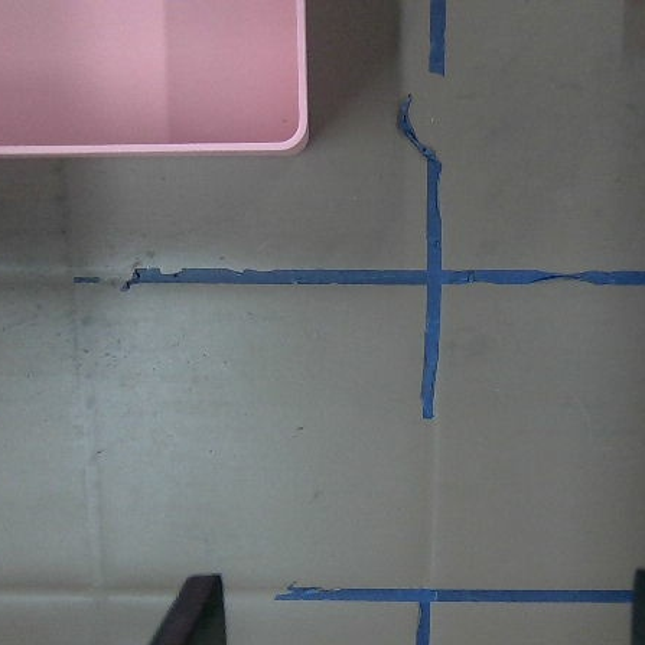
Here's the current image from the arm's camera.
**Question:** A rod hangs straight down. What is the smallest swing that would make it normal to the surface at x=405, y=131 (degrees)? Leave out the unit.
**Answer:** 0

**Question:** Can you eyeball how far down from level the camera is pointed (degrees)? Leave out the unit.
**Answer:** 81

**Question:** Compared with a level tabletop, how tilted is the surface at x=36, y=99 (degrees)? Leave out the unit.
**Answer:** 2

